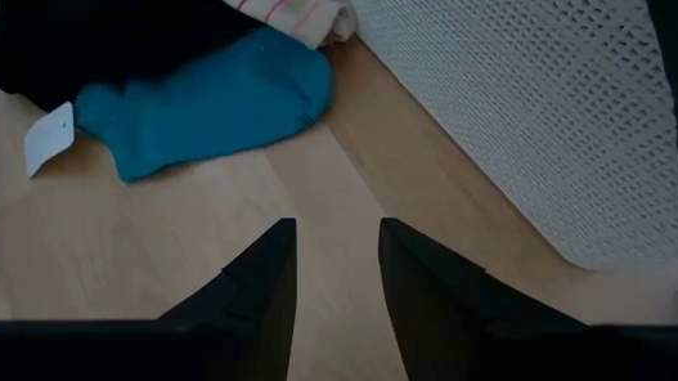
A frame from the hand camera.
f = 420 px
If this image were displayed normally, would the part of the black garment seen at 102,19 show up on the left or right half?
Left.

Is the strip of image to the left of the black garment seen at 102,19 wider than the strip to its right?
No.

